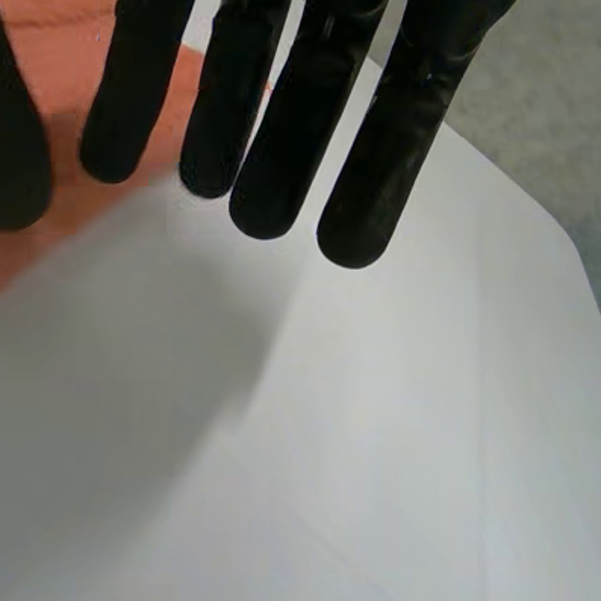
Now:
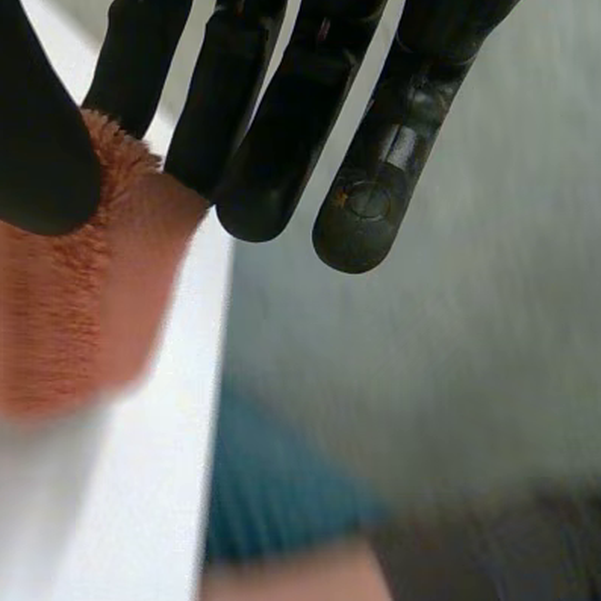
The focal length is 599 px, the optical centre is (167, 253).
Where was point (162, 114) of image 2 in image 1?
[481, 156]
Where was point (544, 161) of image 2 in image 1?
out of view
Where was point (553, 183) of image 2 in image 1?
out of view
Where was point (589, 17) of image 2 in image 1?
out of view
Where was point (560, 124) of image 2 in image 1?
out of view
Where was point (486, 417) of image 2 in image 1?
out of view
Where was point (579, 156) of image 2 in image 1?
out of view
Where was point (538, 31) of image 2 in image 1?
out of view
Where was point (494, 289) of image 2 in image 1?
out of view
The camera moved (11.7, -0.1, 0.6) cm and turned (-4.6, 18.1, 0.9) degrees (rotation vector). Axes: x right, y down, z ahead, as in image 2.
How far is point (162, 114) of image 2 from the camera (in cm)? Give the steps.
Match in image 1: (481, 156)
Lens distortion: small
Corrected for the turn = (481, 156) rotated by (4.6, -18.1, -0.9) degrees = (269, 115)
Disparity in x = 269 - 162 = 107 px
Pixels from centre = 269 - 167 = 102 px
Depth = (focal length * move right - pixels from centre * move ahead) / disparity = (599 * 11.7 - 102 * 0.6) / 107 = (7008.3 - 61.2) / 107 = 6947.1 / 107 = 64.9 cm
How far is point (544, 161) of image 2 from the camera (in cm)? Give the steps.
Match in image 1: out of view, so can't triangulate
Estimated depth: about 62.8 cm
